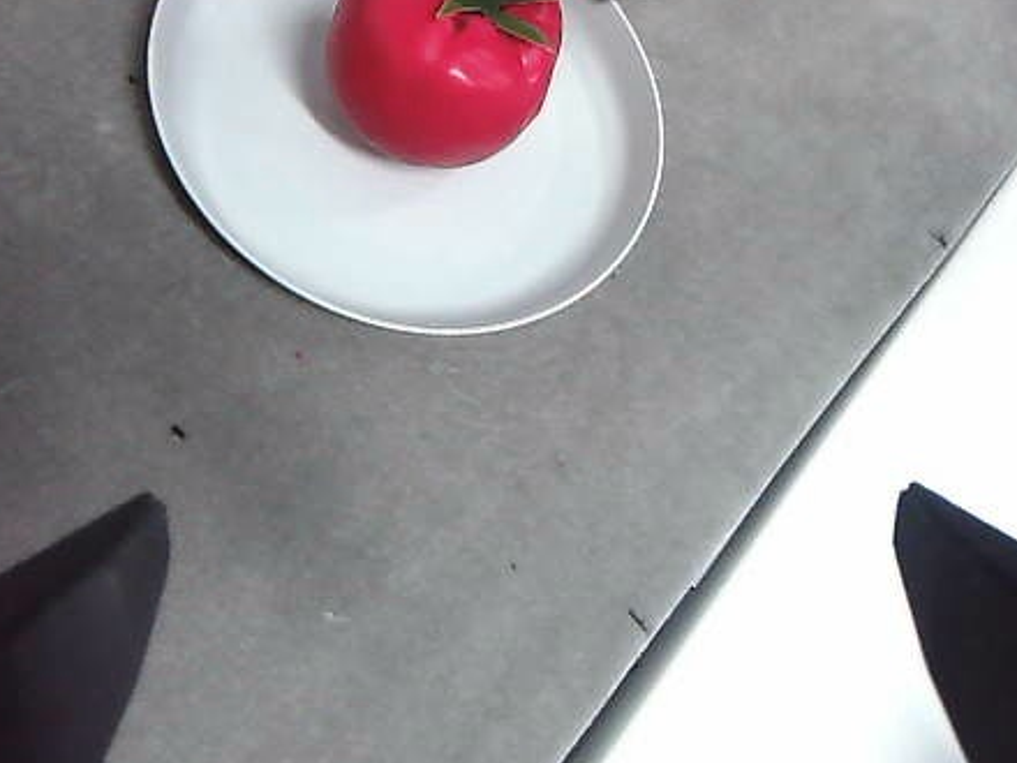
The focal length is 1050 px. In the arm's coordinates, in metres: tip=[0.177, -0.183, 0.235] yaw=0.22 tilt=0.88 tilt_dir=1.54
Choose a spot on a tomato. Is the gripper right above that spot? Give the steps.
Tomato: at (444, 49)
Where the gripper would land: (328, 702)
Error right in the image ≈ 0.011 m
Error up in the image ≈ 0.182 m
Image right, in the arm's axes = (cos(yaw), sin(yaw)) = (cos(0.22), sin(0.22)) = (0.976, 0.218)
Image up, in the arm's axes = (-sin(yaw), cos(yaw)) = (-0.218, 0.976)
Move = error right * image right + error up * image up = 0.011 * (0.976, 0.218) + 0.182 * (-0.218, 0.976) = (-0.029, 0.180) m
Target = tip + move = (0.177, -0.183) + (-0.029, 0.180) = (0.148, -0.003) m
Distance to move = sqrt((-0.029)^2 + 0.180^2) = 0.182 m
Lined up (within 0.02 m)? 0.182 >= 0.02, so no
